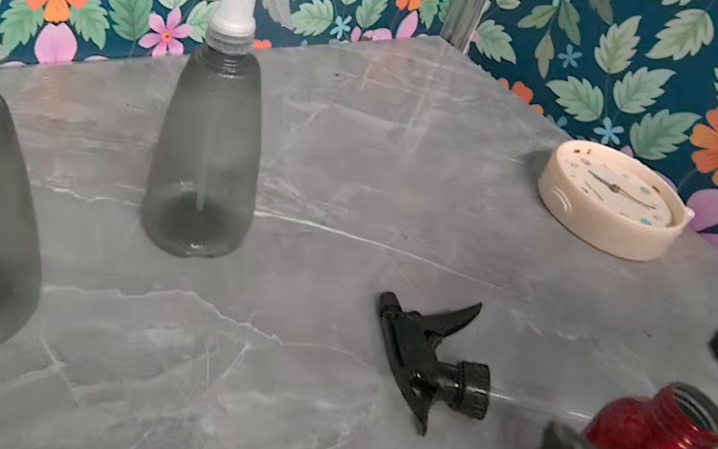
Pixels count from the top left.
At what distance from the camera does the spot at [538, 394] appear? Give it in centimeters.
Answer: 45.4 cm, roughly.
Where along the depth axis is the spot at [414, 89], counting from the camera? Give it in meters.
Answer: It's 0.719 m away.
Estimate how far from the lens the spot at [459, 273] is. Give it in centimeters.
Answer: The spot at [459, 273] sits about 51.5 cm away.
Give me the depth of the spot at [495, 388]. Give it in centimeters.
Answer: I'd estimate 44.4 cm.
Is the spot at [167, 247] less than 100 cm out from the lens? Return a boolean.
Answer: true
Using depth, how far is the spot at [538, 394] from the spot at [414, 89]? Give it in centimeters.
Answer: Looks like 37.5 cm.
